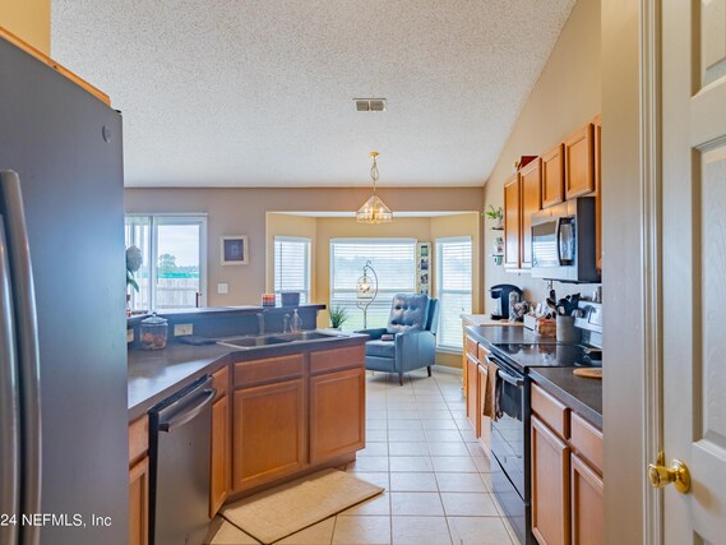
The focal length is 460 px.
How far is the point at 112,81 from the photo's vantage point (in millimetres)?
3691

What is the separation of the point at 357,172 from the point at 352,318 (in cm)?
228

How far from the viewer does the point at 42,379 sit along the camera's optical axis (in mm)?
808

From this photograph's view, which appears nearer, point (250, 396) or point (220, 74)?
point (250, 396)

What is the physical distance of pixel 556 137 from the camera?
322cm

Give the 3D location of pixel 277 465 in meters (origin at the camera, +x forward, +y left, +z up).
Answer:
(2.80, 0.51, -1.16)

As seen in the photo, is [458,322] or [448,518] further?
[458,322]

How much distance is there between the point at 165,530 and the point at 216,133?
3.77 metres

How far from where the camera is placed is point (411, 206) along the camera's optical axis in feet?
19.5

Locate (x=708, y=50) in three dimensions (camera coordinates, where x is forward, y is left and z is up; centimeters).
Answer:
(85, -66, 42)

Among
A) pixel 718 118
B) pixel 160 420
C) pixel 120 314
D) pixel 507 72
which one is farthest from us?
pixel 507 72

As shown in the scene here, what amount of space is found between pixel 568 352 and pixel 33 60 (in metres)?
2.48

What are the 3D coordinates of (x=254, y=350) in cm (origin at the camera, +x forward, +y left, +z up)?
(271, 63, -45)

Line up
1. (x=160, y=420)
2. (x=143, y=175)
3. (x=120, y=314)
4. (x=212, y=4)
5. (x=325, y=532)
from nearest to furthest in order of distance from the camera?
(x=120, y=314)
(x=160, y=420)
(x=325, y=532)
(x=212, y=4)
(x=143, y=175)

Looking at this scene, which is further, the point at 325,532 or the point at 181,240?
the point at 181,240

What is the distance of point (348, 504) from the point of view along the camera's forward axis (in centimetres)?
266

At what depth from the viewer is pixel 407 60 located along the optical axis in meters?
3.45

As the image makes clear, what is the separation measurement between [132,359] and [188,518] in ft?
2.93

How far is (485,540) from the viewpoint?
2.29m

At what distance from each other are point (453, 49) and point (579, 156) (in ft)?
5.07

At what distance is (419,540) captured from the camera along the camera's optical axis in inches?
91.0

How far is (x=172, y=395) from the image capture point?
1959 millimetres

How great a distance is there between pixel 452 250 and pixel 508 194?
2.78 meters
